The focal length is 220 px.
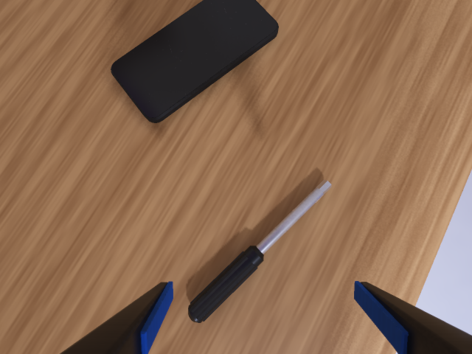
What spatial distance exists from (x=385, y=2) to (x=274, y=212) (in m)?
0.23

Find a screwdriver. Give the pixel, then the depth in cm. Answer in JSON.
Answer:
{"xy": [248, 262], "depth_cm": 16.1}

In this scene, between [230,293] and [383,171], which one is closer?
[230,293]

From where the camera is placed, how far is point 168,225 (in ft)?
0.60

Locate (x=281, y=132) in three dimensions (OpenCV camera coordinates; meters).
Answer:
(0.040, -0.038, 0.193)

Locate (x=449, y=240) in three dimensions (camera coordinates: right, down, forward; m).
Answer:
(0.723, 0.217, 0.748)

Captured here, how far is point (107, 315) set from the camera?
172 mm

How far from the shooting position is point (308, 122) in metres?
0.19

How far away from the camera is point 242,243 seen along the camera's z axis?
17.8 cm

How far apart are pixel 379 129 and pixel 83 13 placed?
303 millimetres

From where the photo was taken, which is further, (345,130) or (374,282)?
(345,130)

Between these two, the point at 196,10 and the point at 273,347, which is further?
the point at 196,10

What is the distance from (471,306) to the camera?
71.3 centimetres

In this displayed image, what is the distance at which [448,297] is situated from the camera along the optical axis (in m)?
0.72

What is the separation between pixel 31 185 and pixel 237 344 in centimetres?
21.7

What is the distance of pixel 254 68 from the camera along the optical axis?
20.4cm

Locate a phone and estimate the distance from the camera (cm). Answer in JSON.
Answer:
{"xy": [193, 53], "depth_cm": 19.9}

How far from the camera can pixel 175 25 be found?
20.5cm

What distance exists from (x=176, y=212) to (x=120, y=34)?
0.600 feet
